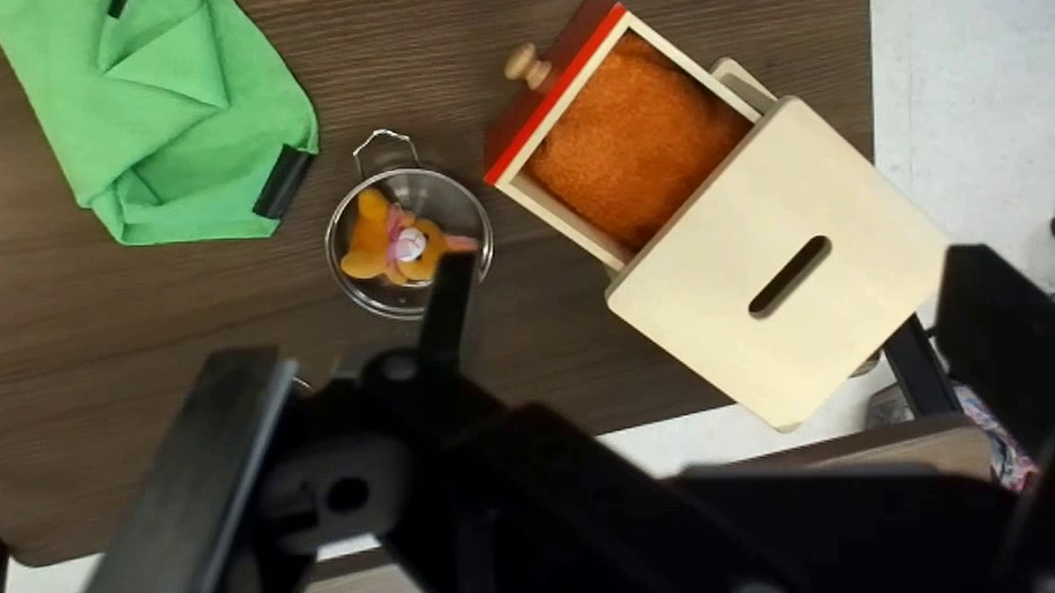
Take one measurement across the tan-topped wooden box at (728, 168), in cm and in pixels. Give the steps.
True size ≈ 13.9 cm
Endpoints: (606, 296), (796, 98)
Size in the image = √((796 - 606)² + (296 - 98)²) = 274 px
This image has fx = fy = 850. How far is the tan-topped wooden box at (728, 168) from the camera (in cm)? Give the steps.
Distance from the camera = focal length · true size / size in the image = 850 · 13.9 / 274 = 43.1 cm
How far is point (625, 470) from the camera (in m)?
0.087
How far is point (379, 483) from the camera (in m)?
0.114
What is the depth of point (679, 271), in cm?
44.1
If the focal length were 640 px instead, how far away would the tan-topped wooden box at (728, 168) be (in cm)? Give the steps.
Distance from the camera = focal length · true size / size in the image = 640 · 13.9 / 274 = 32.5 cm
